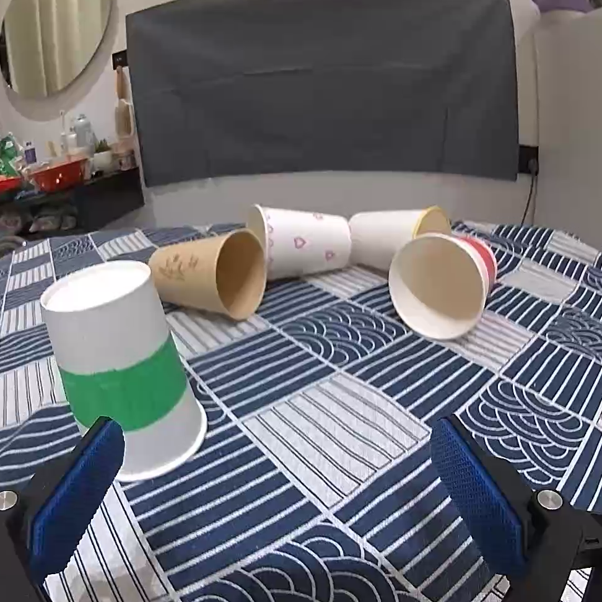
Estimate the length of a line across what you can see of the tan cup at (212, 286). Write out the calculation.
Real size ≈ 5.6 cm
Endpoints: (202, 239), (218, 312)
Size in pixels = √((218 - 202)² + (312 - 239)²) = 75 px
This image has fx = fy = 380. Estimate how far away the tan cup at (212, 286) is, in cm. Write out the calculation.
Distance = focal length × real size / size in pixels = 380 × 5.6 / 75 = 28.4 cm
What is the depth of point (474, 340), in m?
0.248
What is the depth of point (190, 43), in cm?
89.5
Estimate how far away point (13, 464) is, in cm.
16.9
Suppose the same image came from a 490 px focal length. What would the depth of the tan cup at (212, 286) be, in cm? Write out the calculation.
Distance = focal length × real size / size in pixels = 490 × 5.6 / 75 = 36.6 cm
